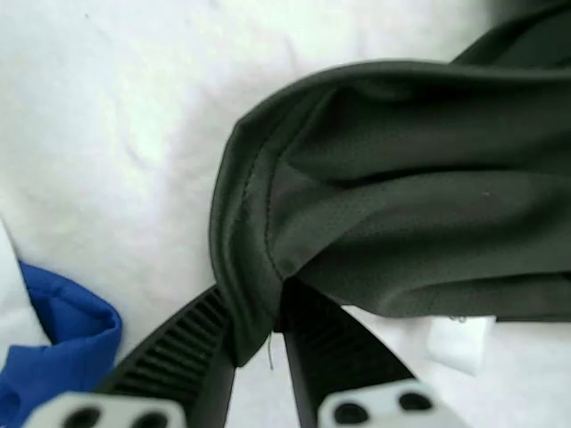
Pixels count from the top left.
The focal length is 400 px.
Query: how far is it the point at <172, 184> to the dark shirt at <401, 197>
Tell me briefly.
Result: About 6.6 centimeters, straight-line.
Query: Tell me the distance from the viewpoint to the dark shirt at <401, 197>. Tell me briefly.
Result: The camera is 10.6 centimeters from the dark shirt at <401, 197>.
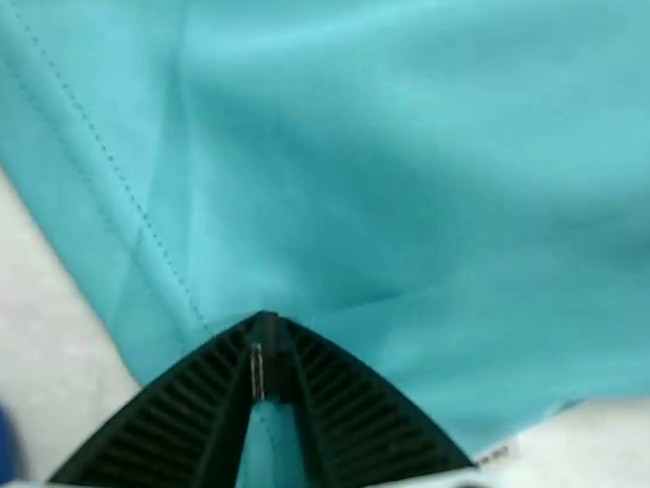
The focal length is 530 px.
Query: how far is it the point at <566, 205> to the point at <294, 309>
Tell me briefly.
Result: About 6.3 centimeters, straight-line.
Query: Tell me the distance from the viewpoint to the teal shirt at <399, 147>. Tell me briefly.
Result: The camera is 11.7 centimeters from the teal shirt at <399, 147>.
